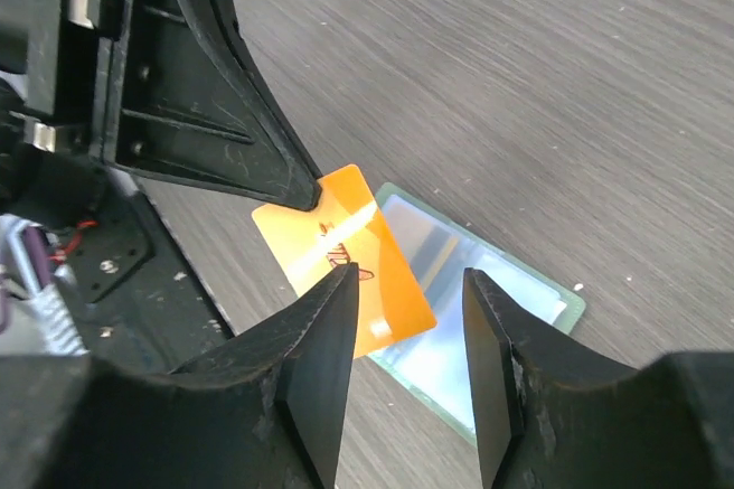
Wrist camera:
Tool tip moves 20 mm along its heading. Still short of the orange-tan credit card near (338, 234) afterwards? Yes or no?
yes
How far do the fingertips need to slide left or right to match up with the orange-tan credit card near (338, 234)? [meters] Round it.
left 0.03
